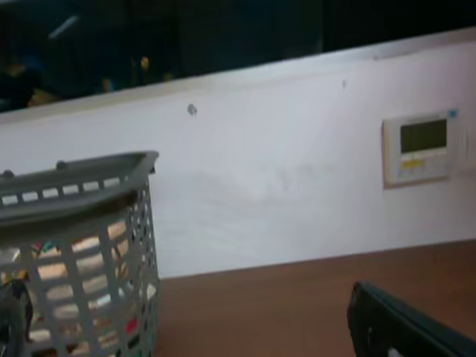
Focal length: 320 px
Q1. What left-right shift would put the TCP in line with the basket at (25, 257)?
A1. Left by 5.9 in.

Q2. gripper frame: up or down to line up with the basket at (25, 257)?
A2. Down.

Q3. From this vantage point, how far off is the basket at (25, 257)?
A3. About 11.3 in.

